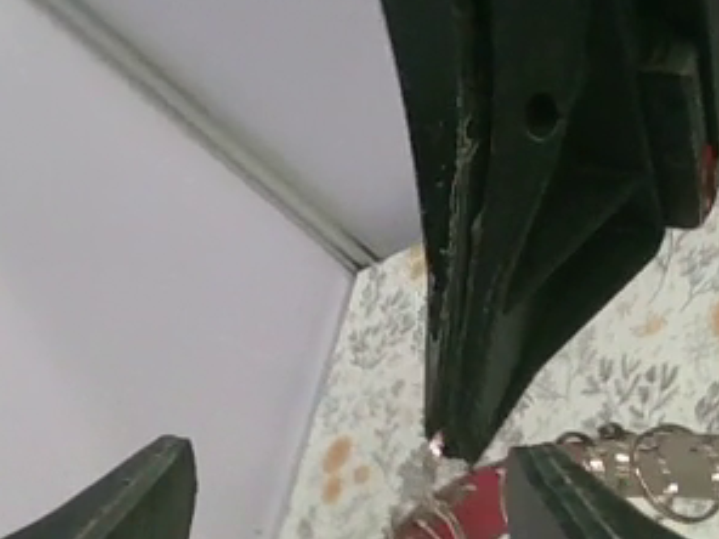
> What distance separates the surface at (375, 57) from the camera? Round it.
93 centimeters.
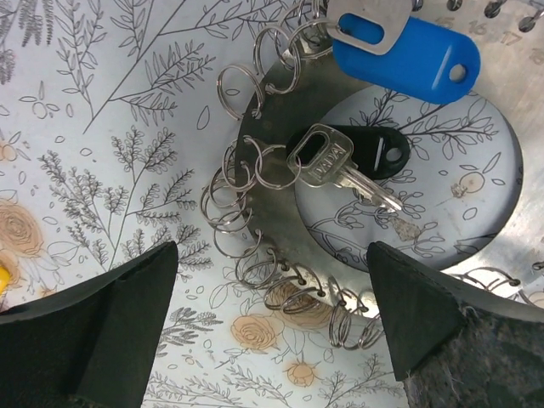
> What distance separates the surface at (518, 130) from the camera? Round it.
12 centimeters.
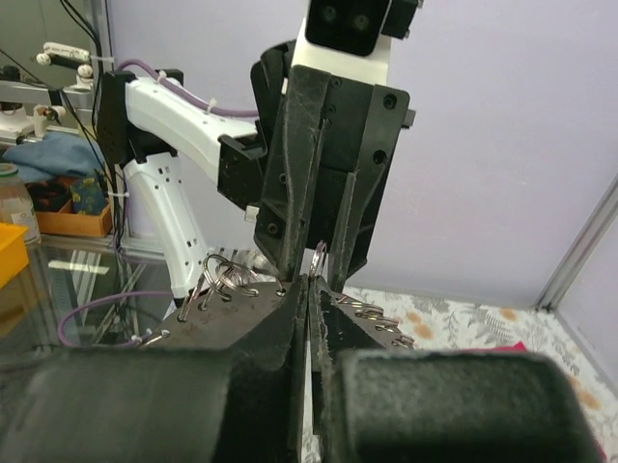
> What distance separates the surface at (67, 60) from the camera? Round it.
154 centimeters.
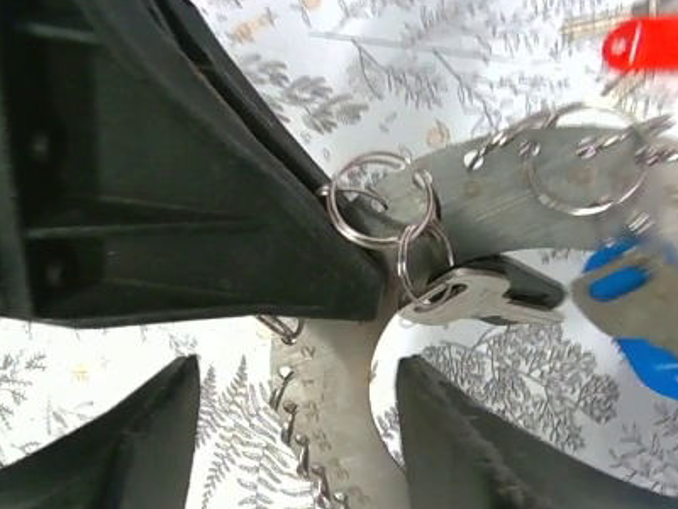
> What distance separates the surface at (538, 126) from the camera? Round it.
14 centimeters.
